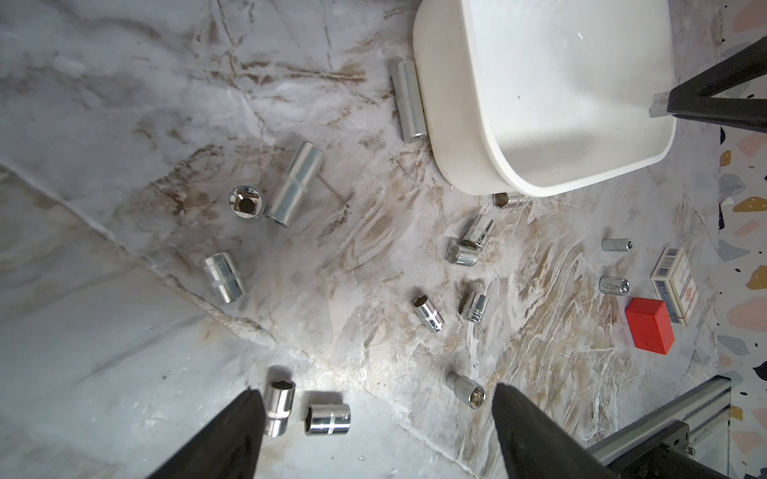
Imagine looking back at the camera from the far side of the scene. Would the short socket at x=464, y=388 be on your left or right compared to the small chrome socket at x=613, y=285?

Right

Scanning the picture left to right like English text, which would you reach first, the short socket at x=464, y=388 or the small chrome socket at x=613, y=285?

The short socket

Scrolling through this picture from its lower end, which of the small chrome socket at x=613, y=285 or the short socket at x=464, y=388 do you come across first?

The short socket

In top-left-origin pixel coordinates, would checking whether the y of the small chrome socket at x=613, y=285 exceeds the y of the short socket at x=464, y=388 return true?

No

